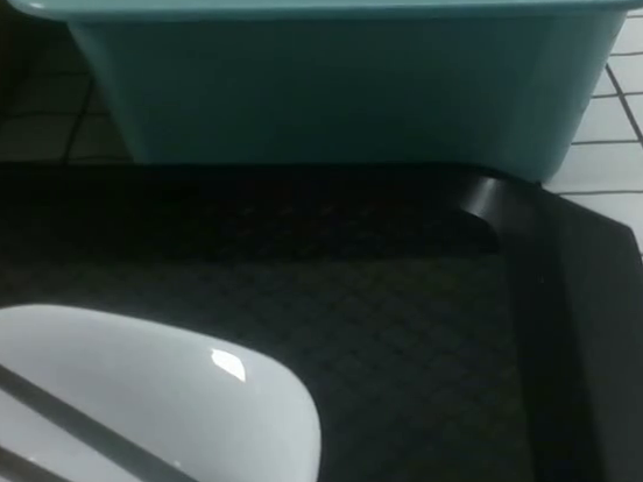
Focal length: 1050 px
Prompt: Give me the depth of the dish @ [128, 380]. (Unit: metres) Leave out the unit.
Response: 0.304

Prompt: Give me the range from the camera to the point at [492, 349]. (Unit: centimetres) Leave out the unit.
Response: 34.2

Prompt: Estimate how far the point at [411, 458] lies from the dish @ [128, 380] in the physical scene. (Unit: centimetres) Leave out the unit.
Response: 8.5

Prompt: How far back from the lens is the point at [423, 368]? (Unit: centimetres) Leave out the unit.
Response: 33.6

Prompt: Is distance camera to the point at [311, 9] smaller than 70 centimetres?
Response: Yes.

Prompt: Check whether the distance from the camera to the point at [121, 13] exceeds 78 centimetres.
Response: No.

